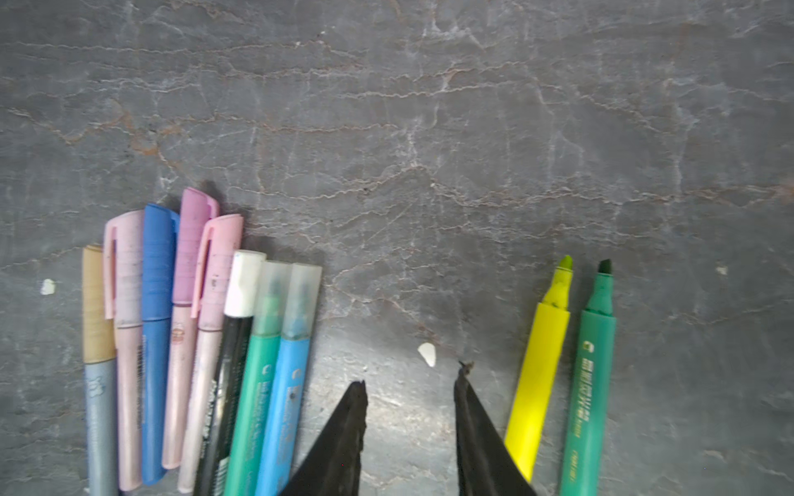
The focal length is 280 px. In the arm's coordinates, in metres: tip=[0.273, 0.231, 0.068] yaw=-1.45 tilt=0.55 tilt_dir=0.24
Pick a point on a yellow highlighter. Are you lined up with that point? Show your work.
Yellow highlighter: pixel (539, 369)
Where the gripper would land: (411, 346)
Offset right in the image: about 0.063 m
Offset up in the image: about -0.007 m
Image right, in the arm's axes = (cos(yaw), sin(yaw)) = (cos(-1.45), sin(-1.45)) = (0.121, -0.993)
Image up, in the arm's axes = (-sin(yaw), cos(yaw)) = (0.993, 0.121)
Move = offset right * image right + offset up * image up = 0.063 * (0.121, -0.993) + (-0.007) * (0.993, 0.121) = (0.001, -0.063) m
Goal = tip + move = (0.273, 0.231) + (0.001, -0.063) = (0.274, 0.168) m
Distance to move = sqrt(0.001^2 + (-0.063)^2) = 0.063 m
Lined up (within 0.02 m)? 0.063 >= 0.02, so no
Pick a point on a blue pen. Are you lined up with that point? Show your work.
Blue pen: pixel (304, 277)
Where the gripper would land: (411, 346)
Offset right in the image: about -0.056 m
Offset up in the image: about 0.035 m
Image right, in the arm's axes = (cos(yaw), sin(yaw)) = (cos(-1.45), sin(-1.45)) = (0.121, -0.993)
Image up, in the arm's axes = (-sin(yaw), cos(yaw)) = (0.993, 0.121)
Move = offset right * image right + offset up * image up = -0.056 * (0.121, -0.993) + 0.035 * (0.993, 0.121) = (0.028, 0.060) m
Goal = tip + move = (0.273, 0.231) + (0.028, 0.060) = (0.301, 0.291) m
Distance to move = sqrt(0.028^2 + 0.060^2) = 0.066 m
Lined up (within 0.02 m)? 0.066 >= 0.02, so no
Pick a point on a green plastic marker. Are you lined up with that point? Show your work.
Green plastic marker: pixel (596, 331)
Where the gripper would land: (411, 346)
Offset right in the image: about 0.091 m
Offset up in the image: about 0.010 m
Image right, in the arm's axes = (cos(yaw), sin(yaw)) = (cos(-1.45), sin(-1.45)) = (0.121, -0.993)
Image up, in the arm's axes = (-sin(yaw), cos(yaw)) = (0.993, 0.121)
Move = offset right * image right + offset up * image up = 0.091 * (0.121, -0.993) + 0.010 * (0.993, 0.121) = (0.021, -0.089) m
Goal = tip + move = (0.273, 0.231) + (0.021, -0.089) = (0.294, 0.142) m
Distance to move = sqrt(0.021^2 + (-0.089)^2) = 0.091 m
Lined up (within 0.02 m)? 0.091 >= 0.02, so no
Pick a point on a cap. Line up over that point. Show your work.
Cap: pixel (97, 327)
Where the gripper would land: (411, 346)
Offset right in the image: about -0.164 m
Offset up in the image: about 0.011 m
Image right, in the arm's axes = (cos(yaw), sin(yaw)) = (cos(-1.45), sin(-1.45)) = (0.121, -0.993)
Image up, in the arm's axes = (-sin(yaw), cos(yaw)) = (0.993, 0.121)
Move = offset right * image right + offset up * image up = -0.164 * (0.121, -0.993) + 0.011 * (0.993, 0.121) = (-0.009, 0.164) m
Goal = tip + move = (0.273, 0.231) + (-0.009, 0.164) = (0.264, 0.395) m
Distance to move = sqrt((-0.009)^2 + 0.164^2) = 0.164 m
Lined up before the move (within 0.02 m)? 0.164 >= 0.02, so no
